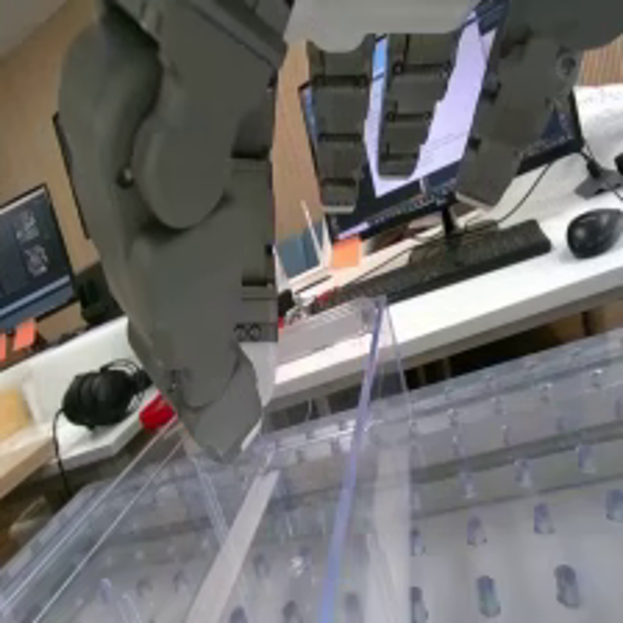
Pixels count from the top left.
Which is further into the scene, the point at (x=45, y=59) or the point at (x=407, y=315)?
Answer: Comparing the point at (x=45, y=59) with the point at (x=407, y=315), the object at greater depth is the point at (x=45, y=59).
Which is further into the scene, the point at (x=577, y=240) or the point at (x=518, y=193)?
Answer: Comparing the point at (x=577, y=240) with the point at (x=518, y=193), the object at greater depth is the point at (x=518, y=193).
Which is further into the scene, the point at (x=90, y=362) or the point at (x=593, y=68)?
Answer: Comparing the point at (x=90, y=362) with the point at (x=593, y=68), the object at greater depth is the point at (x=593, y=68).
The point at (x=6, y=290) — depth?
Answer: From the viewpoint of this photo, the point at (x=6, y=290) is 144.7 cm away.
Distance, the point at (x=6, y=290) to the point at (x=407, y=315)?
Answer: The Euclidean distance from the point at (x=6, y=290) to the point at (x=407, y=315) measures 158.1 cm.
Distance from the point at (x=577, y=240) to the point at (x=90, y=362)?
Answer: The point at (x=577, y=240) lies at a distance from the point at (x=90, y=362) of about 105.8 cm.
